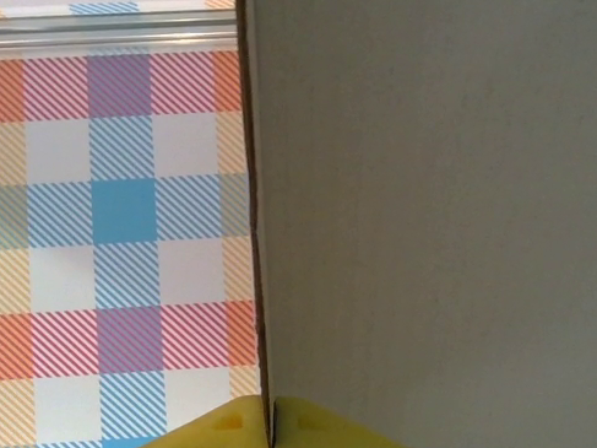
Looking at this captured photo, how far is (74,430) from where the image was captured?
611 mm

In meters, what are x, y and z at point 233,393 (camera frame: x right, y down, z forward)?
(-0.088, 0.229, 0.638)

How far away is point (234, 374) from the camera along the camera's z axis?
641 millimetres

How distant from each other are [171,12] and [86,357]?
18.78 inches

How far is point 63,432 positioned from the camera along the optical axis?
1.998ft

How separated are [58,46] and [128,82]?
10.6 cm

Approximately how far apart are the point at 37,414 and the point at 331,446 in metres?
0.679

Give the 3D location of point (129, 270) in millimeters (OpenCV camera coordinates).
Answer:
(-230, 63, 638)

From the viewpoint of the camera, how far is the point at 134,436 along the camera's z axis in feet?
2.031

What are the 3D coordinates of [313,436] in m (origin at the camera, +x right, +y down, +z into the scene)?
(0.002, 0.033, 0.075)

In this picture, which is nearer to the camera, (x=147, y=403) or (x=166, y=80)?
(x=147, y=403)

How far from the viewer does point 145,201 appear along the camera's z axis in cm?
64.8

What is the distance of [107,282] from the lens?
0.633 meters

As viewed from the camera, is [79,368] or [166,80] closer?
[79,368]

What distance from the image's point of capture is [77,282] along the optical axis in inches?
24.74

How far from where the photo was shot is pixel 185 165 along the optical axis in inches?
25.93

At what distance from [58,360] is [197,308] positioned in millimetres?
200

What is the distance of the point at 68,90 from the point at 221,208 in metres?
0.268

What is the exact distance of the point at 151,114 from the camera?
2.161 feet
